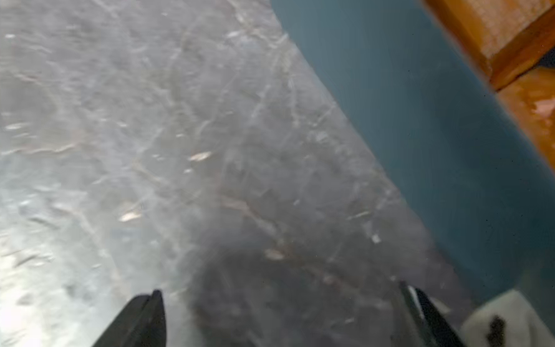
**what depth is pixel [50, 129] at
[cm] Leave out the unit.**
12.1

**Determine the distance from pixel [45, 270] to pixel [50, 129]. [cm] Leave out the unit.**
3.6

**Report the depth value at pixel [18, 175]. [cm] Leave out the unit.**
12.0

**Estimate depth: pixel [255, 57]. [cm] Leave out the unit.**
12.3

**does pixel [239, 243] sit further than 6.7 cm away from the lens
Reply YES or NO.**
YES

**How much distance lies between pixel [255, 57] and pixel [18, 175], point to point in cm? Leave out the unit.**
7.5

